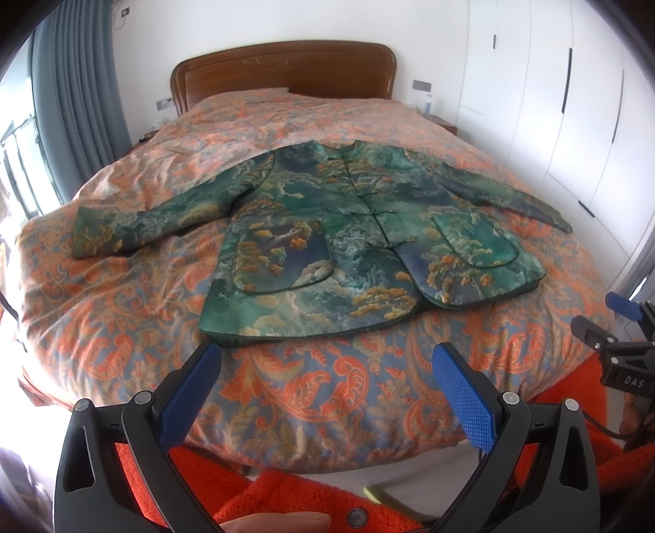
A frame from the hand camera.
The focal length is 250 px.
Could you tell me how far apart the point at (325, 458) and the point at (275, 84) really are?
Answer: 2013 mm
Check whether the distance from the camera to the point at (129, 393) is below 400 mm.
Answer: yes
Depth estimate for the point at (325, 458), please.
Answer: 208 mm
